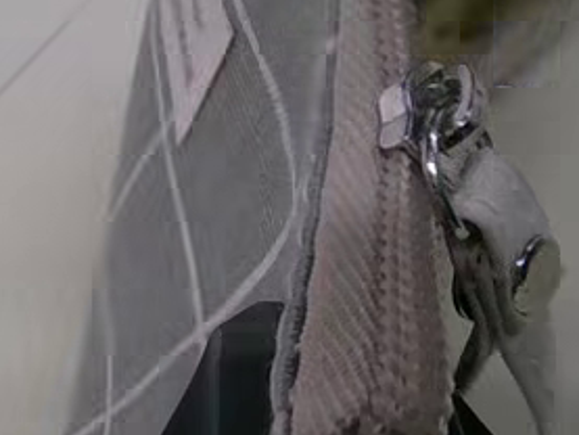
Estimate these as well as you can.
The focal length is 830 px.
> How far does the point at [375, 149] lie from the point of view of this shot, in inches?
Approximately 2.9 inches.
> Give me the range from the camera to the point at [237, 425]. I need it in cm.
Close to 6.5 centimeters.
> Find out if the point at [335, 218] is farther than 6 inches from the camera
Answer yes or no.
No.
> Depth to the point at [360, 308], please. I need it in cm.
Maybe 6.5 centimeters.
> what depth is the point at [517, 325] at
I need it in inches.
Depth: 3.1 inches.
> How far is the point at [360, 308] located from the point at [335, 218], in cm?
That's roughly 0.9 centimeters.
